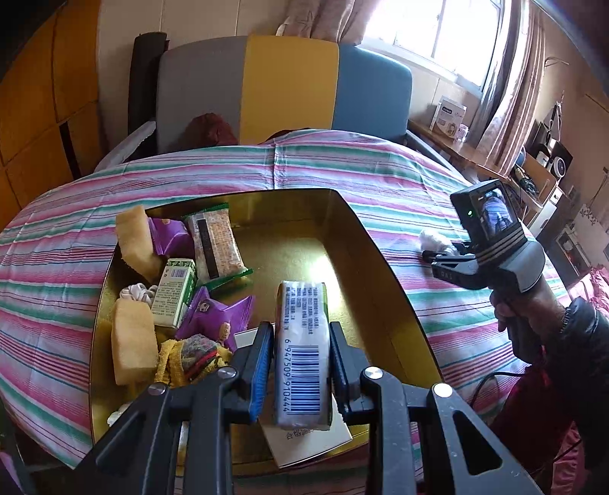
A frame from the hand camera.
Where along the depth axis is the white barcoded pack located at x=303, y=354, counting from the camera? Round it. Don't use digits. nine centimetres
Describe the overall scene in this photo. A gold-coloured tray or box holding small packages, purple-wrapped items and tan blocks sits on a surface covered with a striped cloth. Black gripper jaws reach in from the bottom around a white barcoded pack, while a hand at the right holds a dark handheld device with a screen. Behind are a grey, yellow and blue backrest, a bright window and curtains.
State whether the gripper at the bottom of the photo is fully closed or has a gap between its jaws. Open, with a gap between the jaws
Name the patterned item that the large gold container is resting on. A striped cloth
